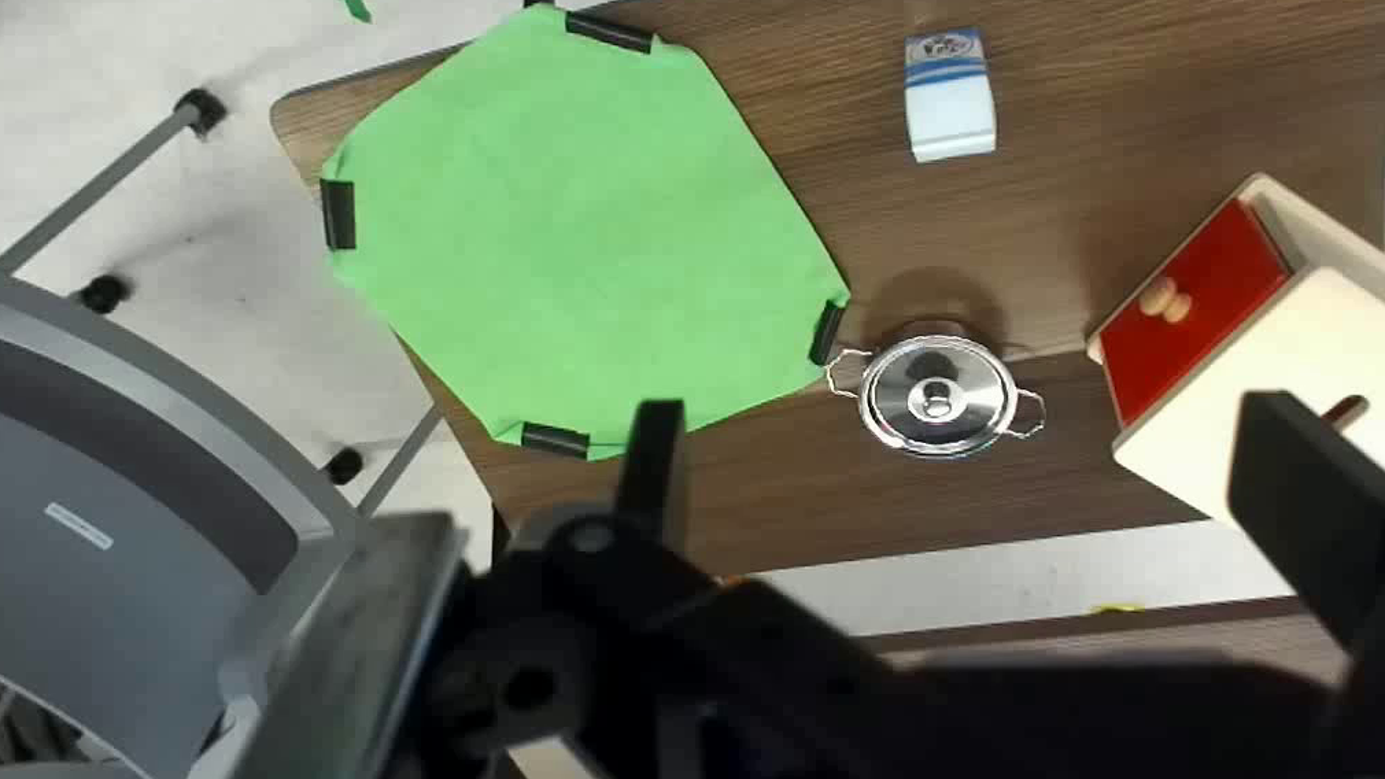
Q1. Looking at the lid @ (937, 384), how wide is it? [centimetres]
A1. The lid @ (937, 384): about 10.1 centimetres.

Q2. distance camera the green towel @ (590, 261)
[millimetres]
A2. 652 millimetres.

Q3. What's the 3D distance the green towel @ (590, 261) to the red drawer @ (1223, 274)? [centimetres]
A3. About 38.0 centimetres.

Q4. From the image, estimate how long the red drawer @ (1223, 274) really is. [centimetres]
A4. around 11.9 centimetres

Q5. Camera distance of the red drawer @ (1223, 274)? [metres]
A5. Depth: 0.541 metres.

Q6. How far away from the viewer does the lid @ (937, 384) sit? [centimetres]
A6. Depth: 66.2 centimetres.

